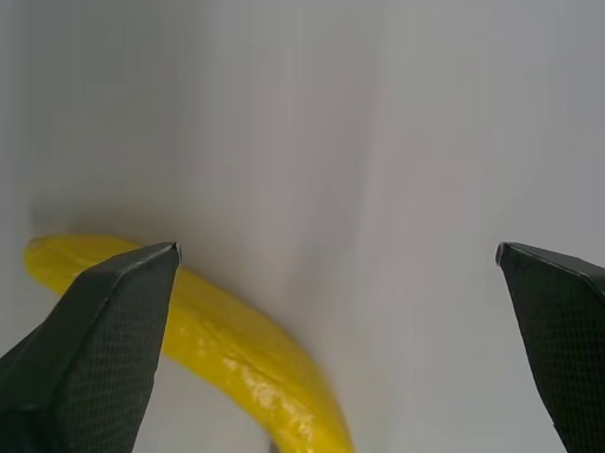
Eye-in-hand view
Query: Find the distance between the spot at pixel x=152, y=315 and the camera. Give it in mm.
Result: Looks like 86 millimetres.
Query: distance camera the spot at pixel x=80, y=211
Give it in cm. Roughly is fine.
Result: Looks like 16 centimetres.
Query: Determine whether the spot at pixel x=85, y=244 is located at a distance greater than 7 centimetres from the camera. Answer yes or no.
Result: Yes
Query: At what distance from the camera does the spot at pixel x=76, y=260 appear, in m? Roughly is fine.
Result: Depth: 0.13 metres.
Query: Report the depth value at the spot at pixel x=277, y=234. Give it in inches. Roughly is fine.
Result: Looks like 7 inches.
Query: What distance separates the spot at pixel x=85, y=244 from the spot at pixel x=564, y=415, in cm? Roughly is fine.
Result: Just about 13 centimetres.
